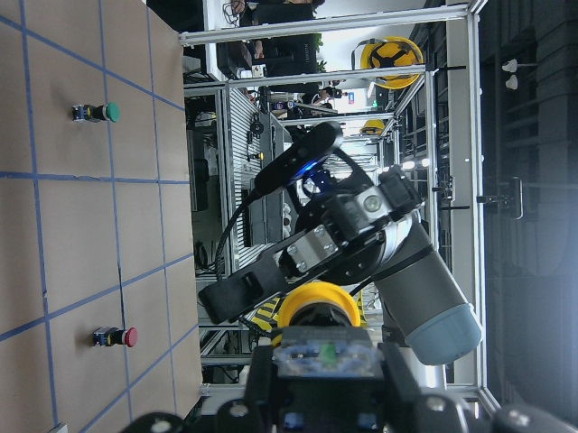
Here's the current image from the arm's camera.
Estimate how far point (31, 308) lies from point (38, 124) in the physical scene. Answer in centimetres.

30.8 centimetres.

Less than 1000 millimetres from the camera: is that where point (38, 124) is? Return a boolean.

True

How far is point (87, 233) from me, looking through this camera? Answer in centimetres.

83.5 centimetres.

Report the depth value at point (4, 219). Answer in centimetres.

63.2 centimetres.

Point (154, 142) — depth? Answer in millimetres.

1156 millimetres.

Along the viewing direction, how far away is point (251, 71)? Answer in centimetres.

237.4 centimetres.

